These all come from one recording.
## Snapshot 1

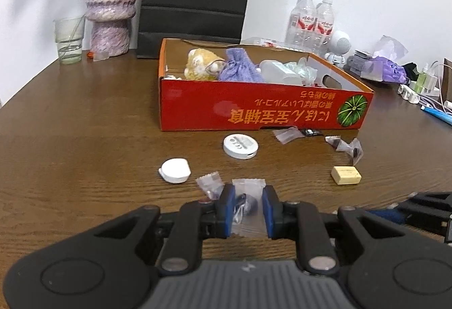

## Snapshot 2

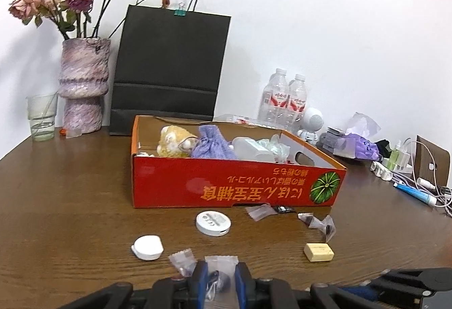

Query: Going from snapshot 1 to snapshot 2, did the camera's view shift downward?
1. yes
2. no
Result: 2
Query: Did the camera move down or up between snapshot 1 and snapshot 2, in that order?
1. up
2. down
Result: 1
